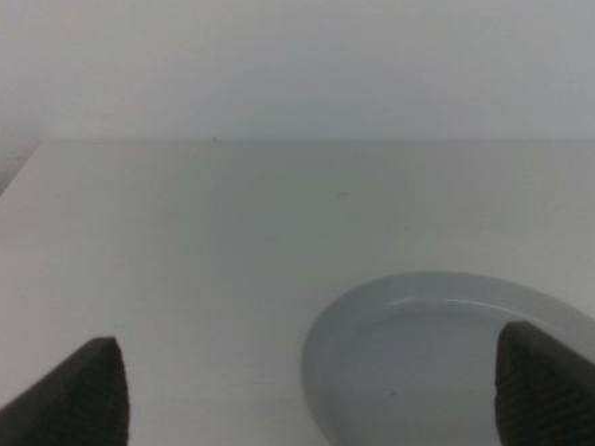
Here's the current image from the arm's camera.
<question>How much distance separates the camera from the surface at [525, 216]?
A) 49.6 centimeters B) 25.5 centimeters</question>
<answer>A</answer>
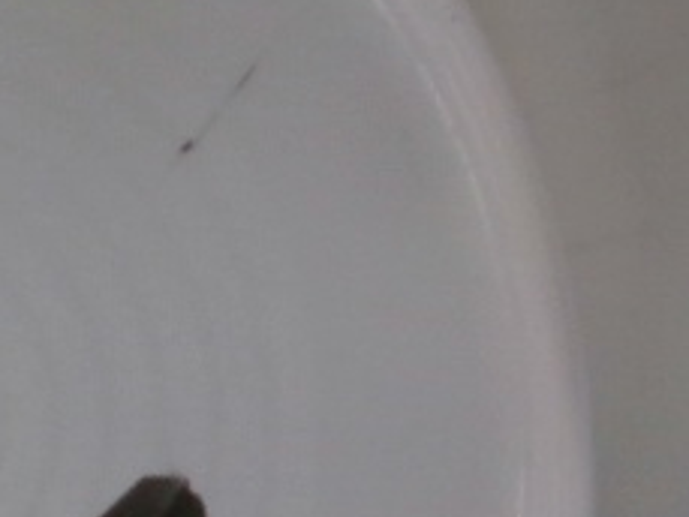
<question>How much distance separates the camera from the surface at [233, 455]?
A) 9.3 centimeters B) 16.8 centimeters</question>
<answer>B</answer>
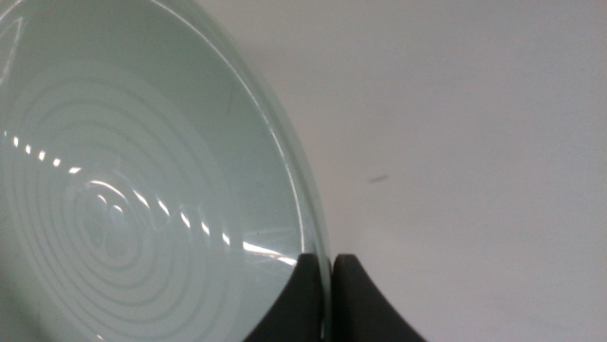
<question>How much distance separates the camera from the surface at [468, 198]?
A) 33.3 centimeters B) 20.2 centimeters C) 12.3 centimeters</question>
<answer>B</answer>
